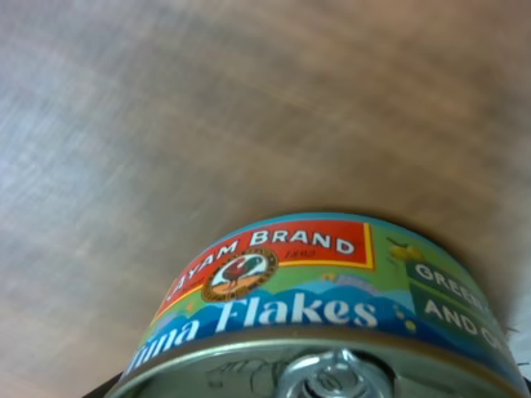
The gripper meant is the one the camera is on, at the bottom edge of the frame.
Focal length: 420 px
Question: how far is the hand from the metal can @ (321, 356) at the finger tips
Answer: Estimated at 4.1cm.

